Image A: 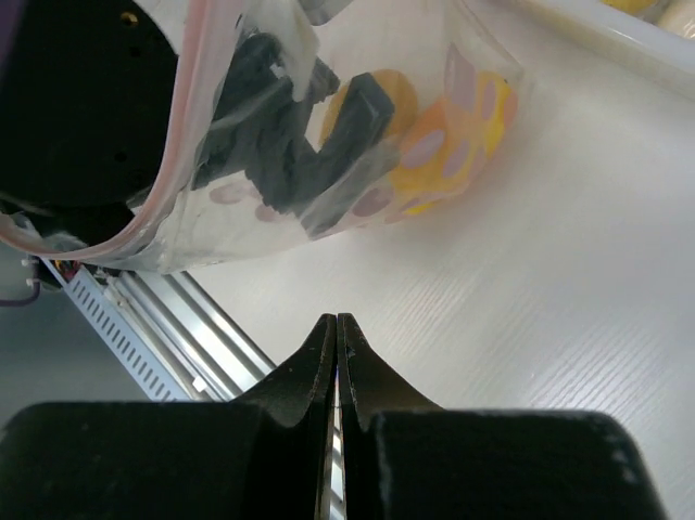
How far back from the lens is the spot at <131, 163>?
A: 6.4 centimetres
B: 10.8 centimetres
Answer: B
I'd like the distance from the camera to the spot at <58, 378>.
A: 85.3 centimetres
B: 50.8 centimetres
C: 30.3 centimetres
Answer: B
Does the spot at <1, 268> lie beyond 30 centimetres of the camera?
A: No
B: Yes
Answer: B
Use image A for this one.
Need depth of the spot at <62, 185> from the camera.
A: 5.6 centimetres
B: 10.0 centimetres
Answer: B
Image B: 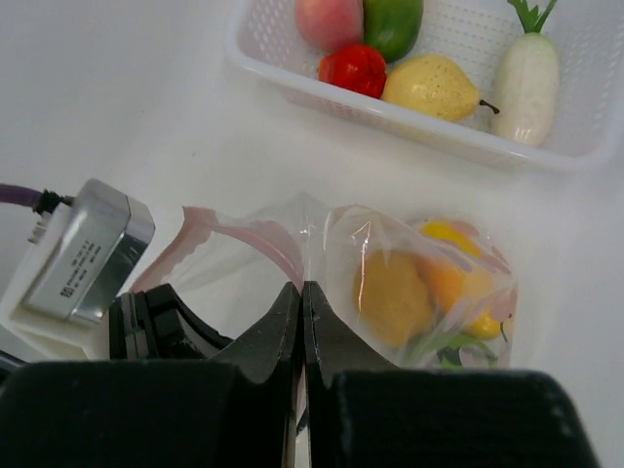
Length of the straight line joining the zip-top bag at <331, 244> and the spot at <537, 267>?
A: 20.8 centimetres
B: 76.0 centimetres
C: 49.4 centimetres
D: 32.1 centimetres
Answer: A
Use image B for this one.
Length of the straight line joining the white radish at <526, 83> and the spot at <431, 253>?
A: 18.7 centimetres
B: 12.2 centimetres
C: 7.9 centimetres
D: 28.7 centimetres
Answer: A
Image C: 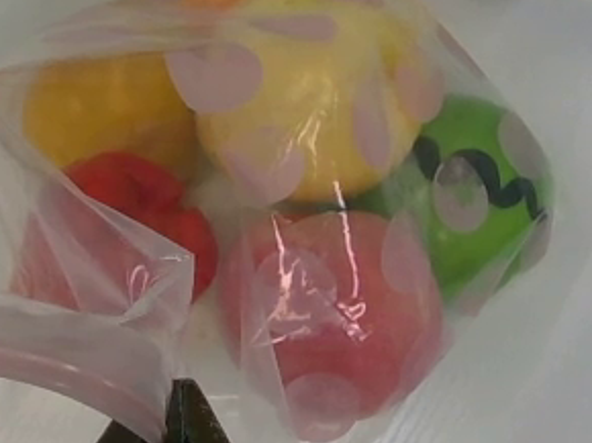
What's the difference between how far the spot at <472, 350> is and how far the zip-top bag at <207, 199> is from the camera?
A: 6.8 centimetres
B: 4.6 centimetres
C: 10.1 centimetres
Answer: C
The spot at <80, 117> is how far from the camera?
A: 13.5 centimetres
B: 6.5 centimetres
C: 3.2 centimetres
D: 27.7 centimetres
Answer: D
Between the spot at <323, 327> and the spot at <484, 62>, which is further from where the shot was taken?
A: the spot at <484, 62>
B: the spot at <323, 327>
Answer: A
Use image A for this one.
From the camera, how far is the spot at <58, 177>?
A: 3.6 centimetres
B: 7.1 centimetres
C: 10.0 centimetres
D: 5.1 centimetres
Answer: C
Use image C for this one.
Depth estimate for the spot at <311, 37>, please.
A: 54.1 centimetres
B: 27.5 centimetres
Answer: B
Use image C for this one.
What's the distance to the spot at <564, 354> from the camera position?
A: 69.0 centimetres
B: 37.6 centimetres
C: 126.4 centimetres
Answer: B
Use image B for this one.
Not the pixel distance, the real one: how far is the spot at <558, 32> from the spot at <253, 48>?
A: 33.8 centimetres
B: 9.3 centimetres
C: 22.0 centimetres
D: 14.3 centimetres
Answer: A
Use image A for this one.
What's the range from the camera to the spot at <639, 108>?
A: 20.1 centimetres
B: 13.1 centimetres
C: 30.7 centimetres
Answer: C
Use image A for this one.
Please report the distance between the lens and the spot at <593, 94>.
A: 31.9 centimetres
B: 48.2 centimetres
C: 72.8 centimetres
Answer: A
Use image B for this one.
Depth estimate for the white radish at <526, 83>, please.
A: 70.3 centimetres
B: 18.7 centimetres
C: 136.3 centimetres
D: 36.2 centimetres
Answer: D
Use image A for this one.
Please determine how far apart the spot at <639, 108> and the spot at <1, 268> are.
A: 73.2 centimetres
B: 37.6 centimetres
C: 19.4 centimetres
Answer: A
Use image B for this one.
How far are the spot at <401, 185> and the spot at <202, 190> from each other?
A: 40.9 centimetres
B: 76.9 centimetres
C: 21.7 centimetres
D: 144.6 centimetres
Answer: C
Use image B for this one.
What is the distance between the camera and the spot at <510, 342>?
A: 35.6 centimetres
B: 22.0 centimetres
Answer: A
